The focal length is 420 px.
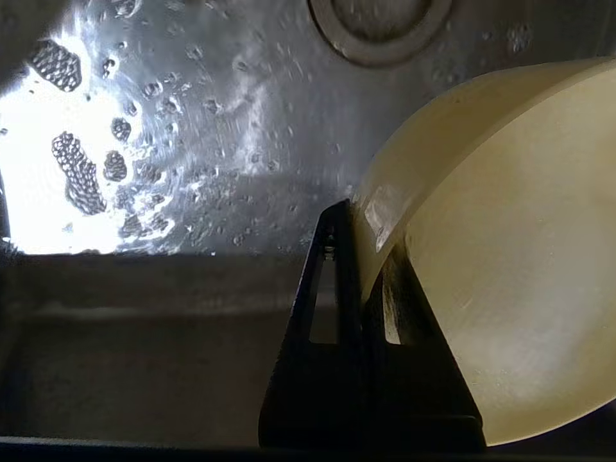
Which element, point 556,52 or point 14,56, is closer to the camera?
point 14,56

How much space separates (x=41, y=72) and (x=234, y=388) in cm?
23.8

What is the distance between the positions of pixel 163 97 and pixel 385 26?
0.17 m

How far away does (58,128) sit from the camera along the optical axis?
0.26 metres

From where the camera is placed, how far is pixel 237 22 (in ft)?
0.88

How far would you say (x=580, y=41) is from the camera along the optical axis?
359 mm

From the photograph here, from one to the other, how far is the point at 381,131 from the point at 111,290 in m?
0.25

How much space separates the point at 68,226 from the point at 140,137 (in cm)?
8.1

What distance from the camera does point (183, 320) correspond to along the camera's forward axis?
341 millimetres

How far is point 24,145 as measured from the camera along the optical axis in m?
0.26

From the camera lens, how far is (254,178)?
1.062ft

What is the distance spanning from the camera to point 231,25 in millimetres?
269

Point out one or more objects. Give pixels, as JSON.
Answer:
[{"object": "bowl", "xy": [552, 256]}]

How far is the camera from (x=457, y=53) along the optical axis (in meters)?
0.34

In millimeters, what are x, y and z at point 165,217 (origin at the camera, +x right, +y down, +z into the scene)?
(-106, -10, 311)

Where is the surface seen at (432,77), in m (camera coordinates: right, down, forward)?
(0.100, -0.124, 0.338)
